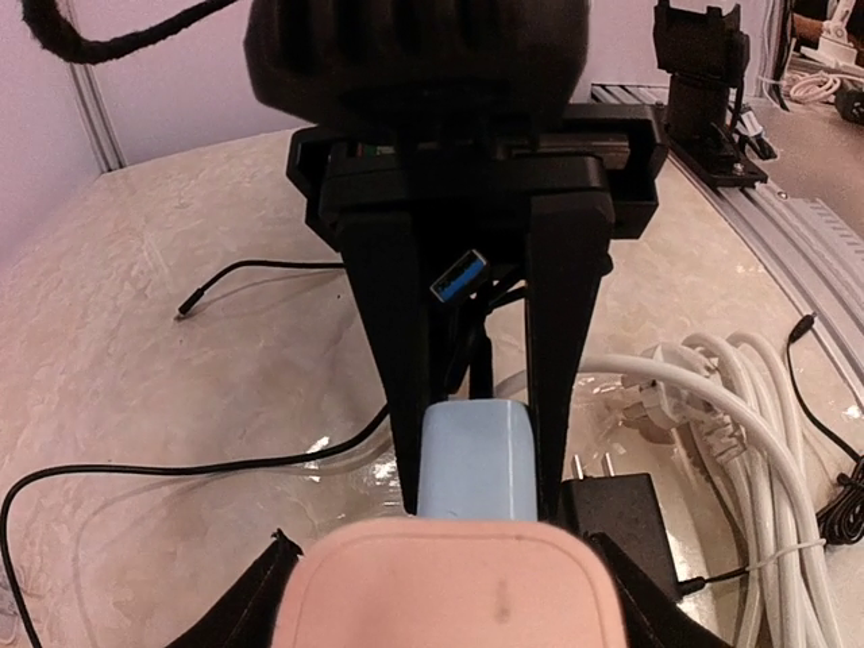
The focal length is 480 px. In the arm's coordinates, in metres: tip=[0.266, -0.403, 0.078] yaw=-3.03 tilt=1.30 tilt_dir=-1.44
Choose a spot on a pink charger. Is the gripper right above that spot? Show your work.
Pink charger: at (385, 583)
Going straight down, the gripper lands at: (461, 627)
Offset right in the picture ≈ -0.004 m
Offset up in the picture ≈ -0.017 m, ignoring height (the point only appears above the landing spot because of the viewpoint)
Picture right, in the arm's axes = (cos(yaw), sin(yaw)) = (cos(-3.03), sin(-3.03)) = (-0.994, -0.111)
Picture up, in the arm's axes = (-sin(yaw), cos(yaw)) = (0.111, -0.994)
Move = offset right · picture right + offset up · picture up = -0.004 · (-0.994, -0.111) + (-0.017) · (0.111, -0.994) = (0.002, 0.017) m
New position = tip + move = (0.266, -0.403) + (0.002, 0.017) = (0.268, -0.386) m
Length of the move = √(0.002² + 0.017²) = 0.017 m
Lined up (within 0.02 m)? 0.017 < 0.02, so yes
